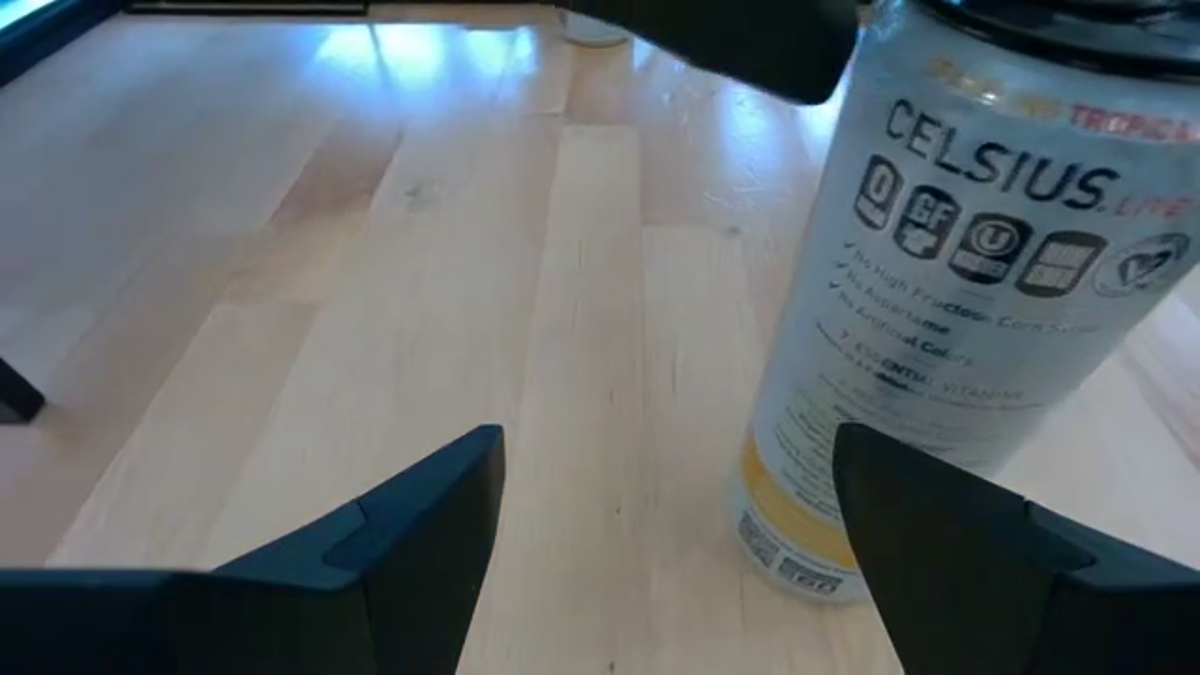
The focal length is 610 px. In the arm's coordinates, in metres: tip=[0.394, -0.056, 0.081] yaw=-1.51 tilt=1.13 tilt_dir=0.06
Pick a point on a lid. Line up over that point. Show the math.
Lid: at (1114, 36)
Where the gripper would land: (639, 633)
Offset right in the picture ≈ 0.052 m
Offset up in the picture ≈ 0.016 m
Picture right, in the arm's axes = (cos(yaw), sin(yaw)) = (cos(-1.51), sin(-1.51)) = (0.061, -0.998)
Picture up, in the arm's axes = (-sin(yaw), cos(yaw)) = (0.998, 0.061)
Move = offset right × picture right + offset up × picture up = 0.052 × (0.061, -0.998) + 0.016 × (0.998, 0.061) = (0.019, -0.051) m
Target = tip + move = (0.394, -0.056) + (0.019, -0.051) = (0.413, -0.107) m
Length of the move = √(0.019² + (-0.051)²) = 0.054 m
Lined up before moving (within 0.02 m)? 0.054 ≥ 0.02, so no
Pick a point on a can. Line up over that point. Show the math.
Can: at (998, 246)
Where the gripper would land: (639, 633)
Offset right in the picture ≈ 0.048 m
Offset up in the picture ≈ 0.009 m
Picture right, in the arm's axes = (cos(yaw), sin(yaw)) = (cos(-1.51), sin(-1.51)) = (0.061, -0.998)
Picture up, in the arm's axes = (-sin(yaw), cos(yaw)) = (0.998, 0.061)
Move = offset right × picture right + offset up × picture up = 0.048 × (0.061, -0.998) + 0.009 × (0.998, 0.061) = (0.012, -0.047) m
Target = tip + move = (0.394, -0.056) + (0.012, -0.047) = (0.406, -0.103) m
Length of the move = √(0.012² + (-0.047)²) = 0.049 m
Lined up before moving (within 0.02 m)? 0.049 ≥ 0.02, so no
